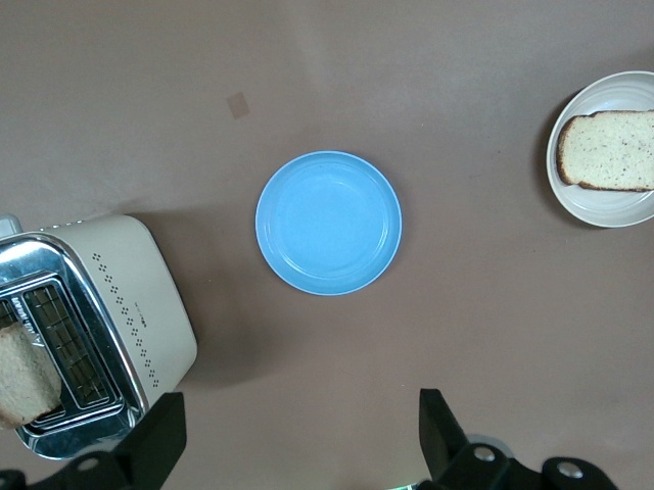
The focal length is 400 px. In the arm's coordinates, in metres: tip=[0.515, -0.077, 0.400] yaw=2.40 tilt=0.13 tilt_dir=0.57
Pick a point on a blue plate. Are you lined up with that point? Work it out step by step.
Blue plate: pixel (327, 224)
Where the gripper would land: (332, 232)
Gap right in the image ≈ -0.006 m
Gap up in the image ≈ 0.012 m
Image right, in the arm's axes = (cos(yaw), sin(yaw)) = (cos(2.40), sin(2.40)) = (-0.737, 0.675)
Image up, in the arm's axes = (-sin(yaw), cos(yaw)) = (-0.675, -0.737)
Move = gap right × image right + gap up × image up = -0.006 × (-0.737, 0.675) + 0.012 × (-0.675, -0.737) = (-0.004, -0.013) m
Goal = tip + move = (0.515, -0.077) + (-0.004, -0.013) = (0.511, -0.090) m
Length of the move = √((-0.004)² + (-0.013)²) = 0.014 m
Lined up (within 0.02 m)? 0.014 < 0.02, so yes
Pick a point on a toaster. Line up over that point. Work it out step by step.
Toaster: pixel (124, 296)
Where the gripper would land: (332, 232)
Gap right in the image ≈ -0.232 m
Gap up in the image ≈ -0.046 m
Image right, in the arm's axes = (cos(yaw), sin(yaw)) = (cos(2.40), sin(2.40)) = (-0.737, 0.675)
Image up, in the arm's axes = (-sin(yaw), cos(yaw)) = (-0.675, -0.737)
Move = gap right × image right + gap up × image up = -0.232 × (-0.737, 0.675) + (-0.046) × (-0.675, -0.737) = (0.202, -0.123) m
Goal = tip + move = (0.515, -0.077) + (0.202, -0.123) = (0.717, -0.200) m
Length of the move = √(0.202² + (-0.123)²) = 0.237 m
Lined up before moving (within 0.02 m)? 0.237 ≥ 0.02, so no
